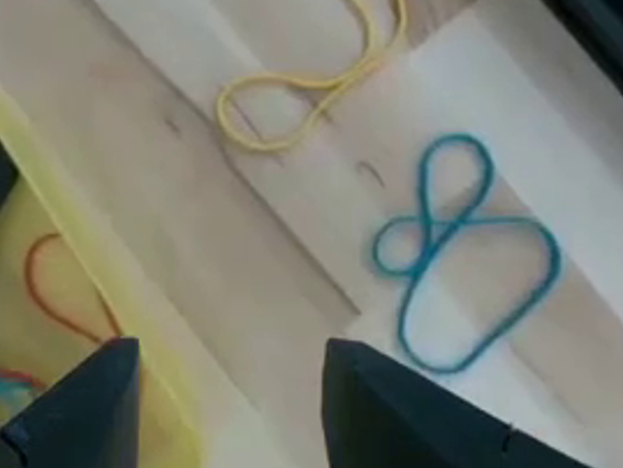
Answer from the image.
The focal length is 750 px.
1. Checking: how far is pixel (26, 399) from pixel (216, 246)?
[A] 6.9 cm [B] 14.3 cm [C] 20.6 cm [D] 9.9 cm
D
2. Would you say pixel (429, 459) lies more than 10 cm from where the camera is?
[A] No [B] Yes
A
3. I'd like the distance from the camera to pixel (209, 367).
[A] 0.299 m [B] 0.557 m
A
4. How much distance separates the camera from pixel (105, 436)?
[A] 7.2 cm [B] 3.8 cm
A
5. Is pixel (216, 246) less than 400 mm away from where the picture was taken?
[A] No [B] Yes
B
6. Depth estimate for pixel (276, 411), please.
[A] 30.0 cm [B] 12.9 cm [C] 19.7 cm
A
